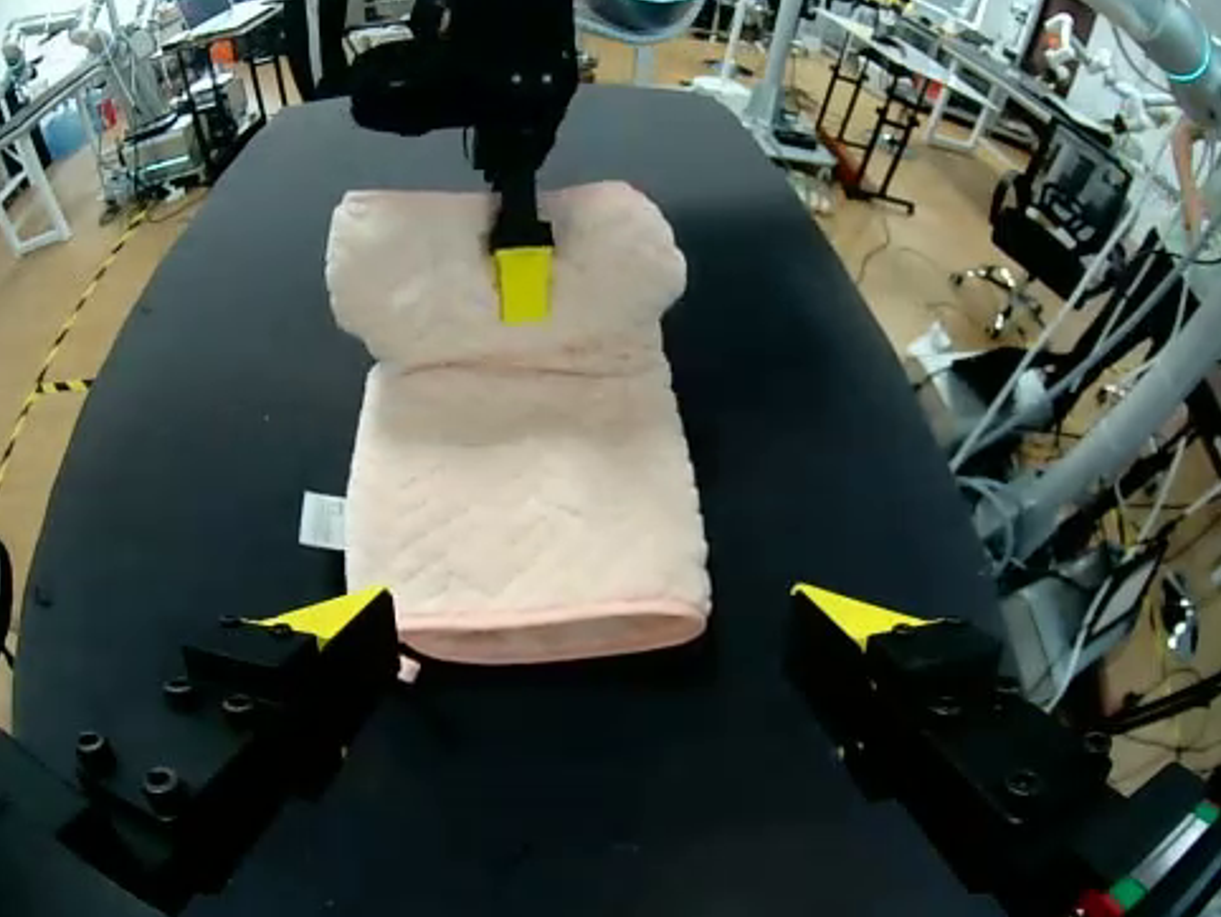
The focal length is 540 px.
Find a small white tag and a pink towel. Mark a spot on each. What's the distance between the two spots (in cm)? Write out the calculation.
Small white tag: at (322, 510), depth ≈ 26.0 cm
Pink towel: at (525, 518), depth ≈ 24.3 cm
Difference in the image plane ≈ 11.3 cm
Depth difference = 26.0 - 24.3 = 1.7 cm
Straight-line distance = √(difference in the image plane² + depth difference²) = √(11.3² + 1.7²) = 11.4 cm
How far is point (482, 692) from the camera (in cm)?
22.6
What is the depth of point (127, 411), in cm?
29.6
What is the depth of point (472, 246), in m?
0.257
